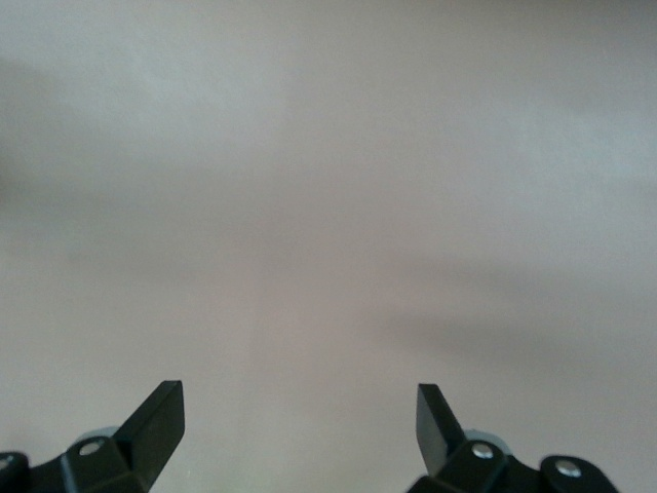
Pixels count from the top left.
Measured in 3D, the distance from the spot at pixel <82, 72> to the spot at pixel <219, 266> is 11.6 inches.
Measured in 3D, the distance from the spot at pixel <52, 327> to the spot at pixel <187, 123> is 13.9 inches.
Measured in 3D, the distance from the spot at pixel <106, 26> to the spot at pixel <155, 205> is 8.8 inches.
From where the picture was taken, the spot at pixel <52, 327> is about 22.2 inches away.
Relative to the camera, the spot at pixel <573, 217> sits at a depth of 19.9 inches.
